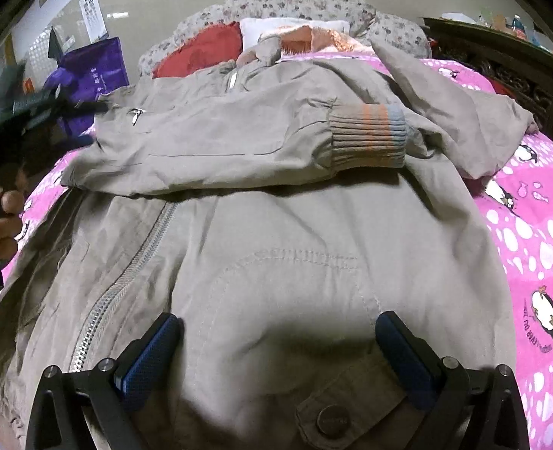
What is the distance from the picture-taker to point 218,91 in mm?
270

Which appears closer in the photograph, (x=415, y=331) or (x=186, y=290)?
(x=415, y=331)

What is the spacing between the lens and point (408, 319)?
97mm

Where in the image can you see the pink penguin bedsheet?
(530,230)

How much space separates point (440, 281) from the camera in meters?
0.105

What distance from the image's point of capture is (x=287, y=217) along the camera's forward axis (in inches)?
5.59

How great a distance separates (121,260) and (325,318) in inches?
5.10

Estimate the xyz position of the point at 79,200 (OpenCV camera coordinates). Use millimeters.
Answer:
(-233, -36, 203)

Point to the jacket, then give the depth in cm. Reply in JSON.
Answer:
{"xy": [272, 222], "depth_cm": 14.0}

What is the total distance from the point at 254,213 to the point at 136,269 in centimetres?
8.2

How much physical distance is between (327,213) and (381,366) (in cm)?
9.3

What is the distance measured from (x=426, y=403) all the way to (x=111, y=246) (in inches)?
7.74

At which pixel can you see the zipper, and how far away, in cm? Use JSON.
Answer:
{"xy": [128, 275], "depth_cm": 11.8}

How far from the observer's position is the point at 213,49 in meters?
0.676

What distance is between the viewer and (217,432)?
0.069 meters

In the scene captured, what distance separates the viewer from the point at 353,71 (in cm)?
21.6

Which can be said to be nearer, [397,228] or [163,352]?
[163,352]

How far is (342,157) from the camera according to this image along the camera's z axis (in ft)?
0.480

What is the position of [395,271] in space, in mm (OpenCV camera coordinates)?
(65, 24, 114)
